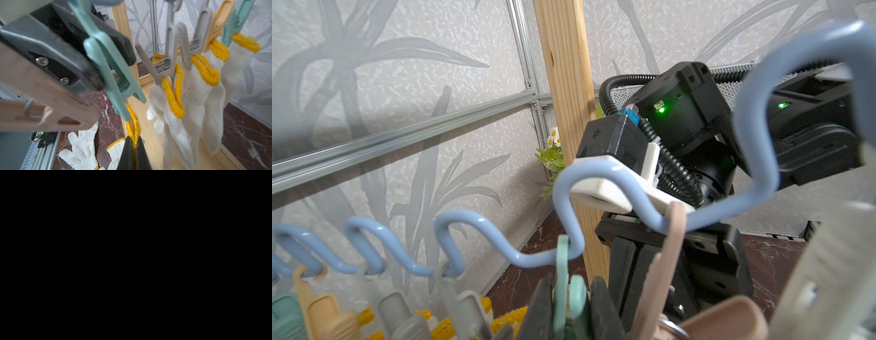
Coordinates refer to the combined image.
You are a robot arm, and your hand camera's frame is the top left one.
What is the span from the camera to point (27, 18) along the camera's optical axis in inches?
2.58

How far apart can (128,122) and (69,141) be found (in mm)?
449

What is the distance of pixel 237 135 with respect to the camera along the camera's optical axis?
0.974 feet

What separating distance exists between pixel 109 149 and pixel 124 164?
0.33 meters

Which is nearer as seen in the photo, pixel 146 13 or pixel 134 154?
pixel 134 154

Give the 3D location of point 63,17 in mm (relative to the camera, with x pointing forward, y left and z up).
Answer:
(74, 54, 50)

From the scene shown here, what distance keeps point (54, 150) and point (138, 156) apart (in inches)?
19.86

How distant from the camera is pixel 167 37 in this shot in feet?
0.27

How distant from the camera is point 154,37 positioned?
734 mm

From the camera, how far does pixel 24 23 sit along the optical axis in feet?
0.21

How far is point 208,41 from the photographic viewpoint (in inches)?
3.97

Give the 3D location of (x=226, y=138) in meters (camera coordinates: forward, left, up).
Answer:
(0.299, -0.291, -0.152)

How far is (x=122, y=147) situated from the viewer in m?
0.34

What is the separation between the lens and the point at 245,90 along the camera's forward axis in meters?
0.34

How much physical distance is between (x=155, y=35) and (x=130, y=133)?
2.527ft

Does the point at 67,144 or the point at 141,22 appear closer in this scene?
the point at 67,144

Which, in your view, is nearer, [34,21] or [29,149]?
[34,21]
